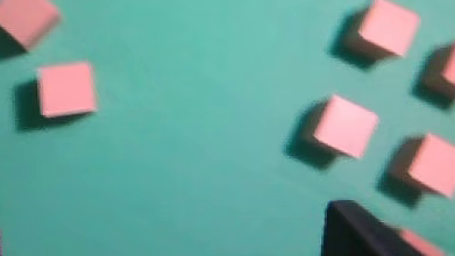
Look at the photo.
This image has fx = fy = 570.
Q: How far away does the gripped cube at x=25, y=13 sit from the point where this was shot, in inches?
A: 13.7 inches
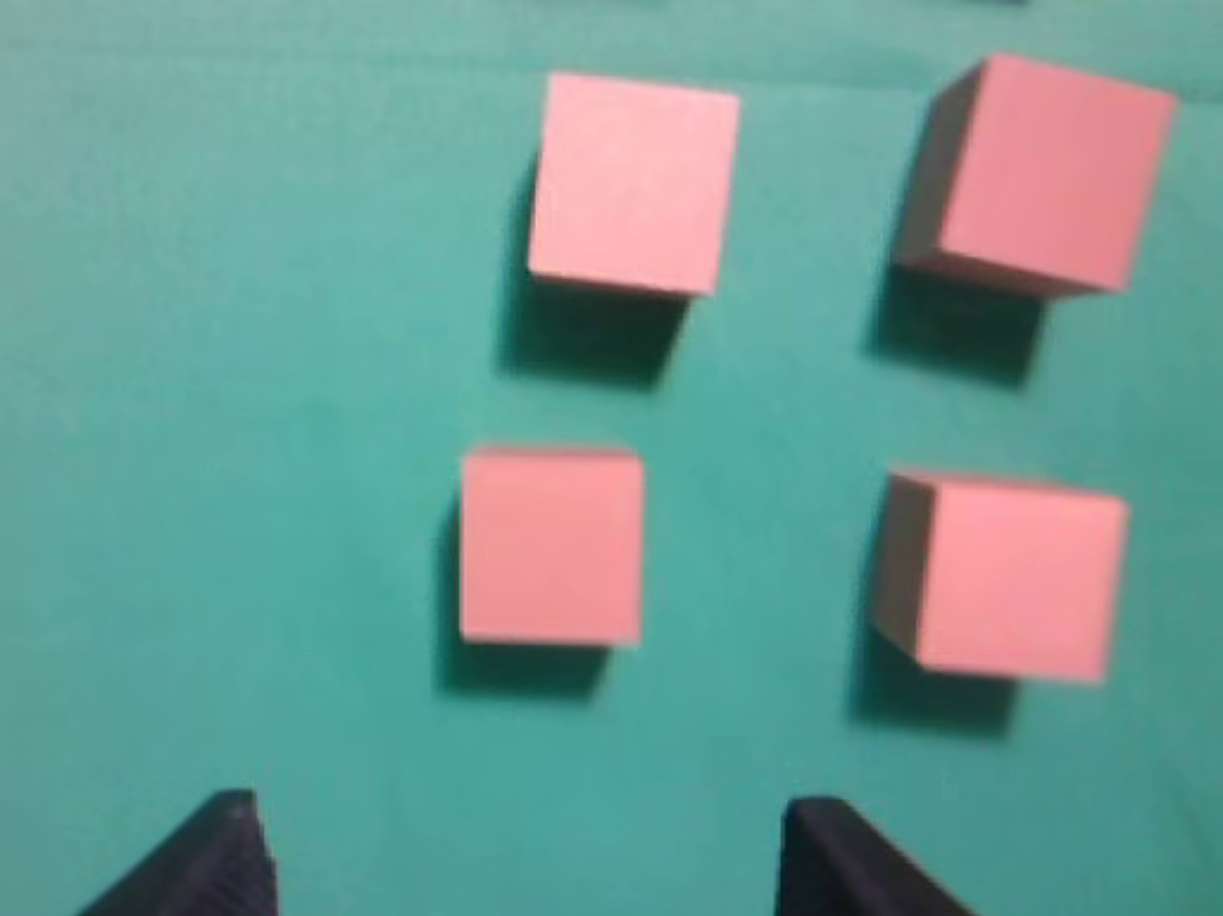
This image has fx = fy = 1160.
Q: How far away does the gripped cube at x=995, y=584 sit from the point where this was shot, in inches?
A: 7.6 inches
